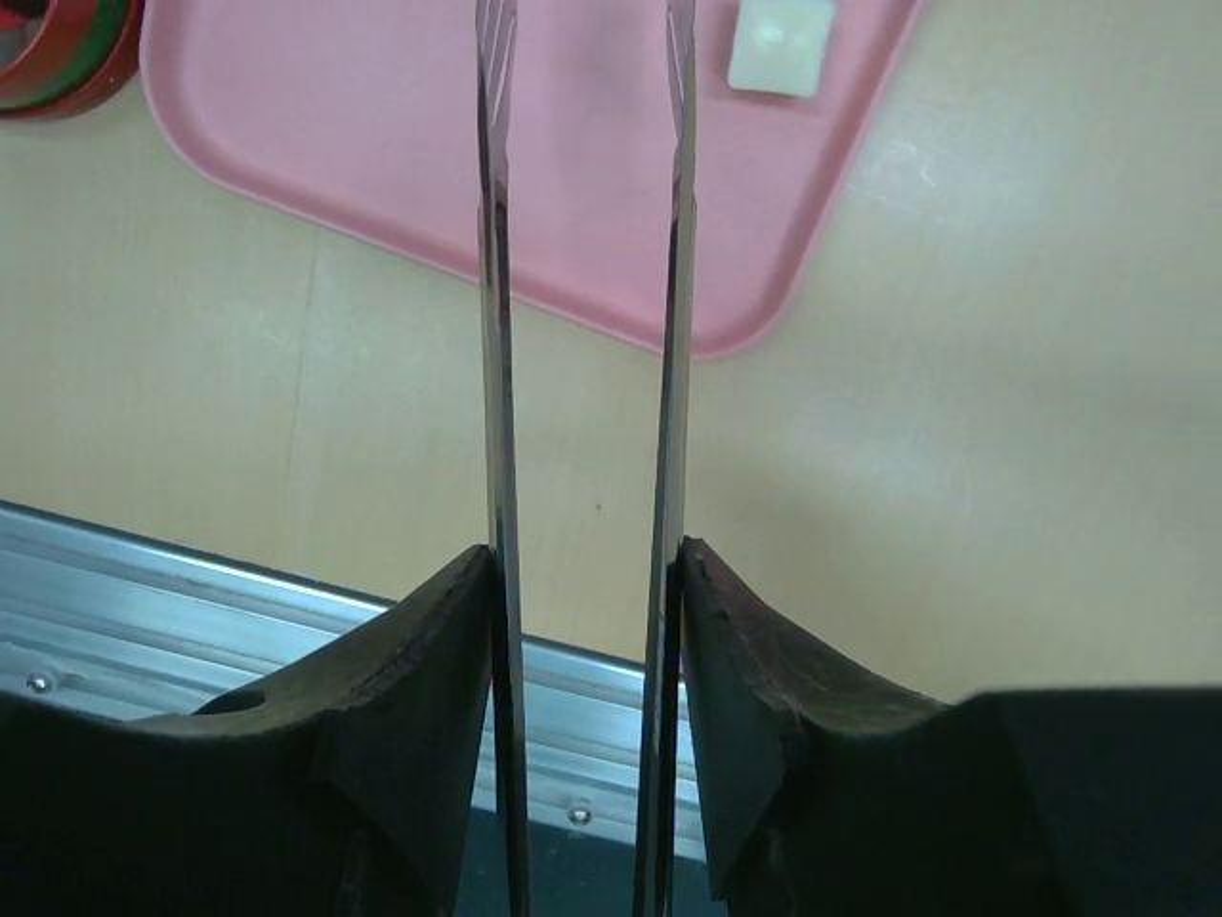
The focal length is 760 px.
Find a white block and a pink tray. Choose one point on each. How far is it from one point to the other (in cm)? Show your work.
White block: at (783, 37), depth ≈ 21.6 cm
Pink tray: at (329, 113), depth ≈ 24.4 cm
Offset across the image ≈ 14.2 cm
Depth offset = 24.4 - 21.6 = 2.8 cm
Distance = sqrt(offset across the image^2 + depth offset^2) = sqrt(14.2^2 + 2.8^2) = 14.5 cm
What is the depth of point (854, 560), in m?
0.289
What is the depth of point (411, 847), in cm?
7.9
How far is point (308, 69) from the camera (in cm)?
24.0
